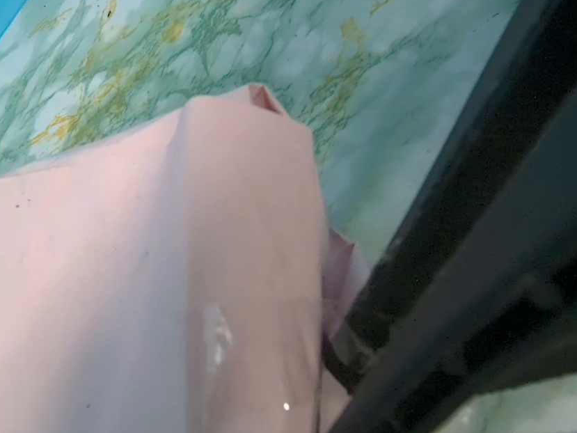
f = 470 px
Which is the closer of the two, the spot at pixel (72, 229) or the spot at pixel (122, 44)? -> The spot at pixel (72, 229)
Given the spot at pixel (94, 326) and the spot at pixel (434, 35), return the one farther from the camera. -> The spot at pixel (434, 35)
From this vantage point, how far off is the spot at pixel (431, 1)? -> 0.201 m
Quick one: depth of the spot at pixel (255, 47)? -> 0.226 m
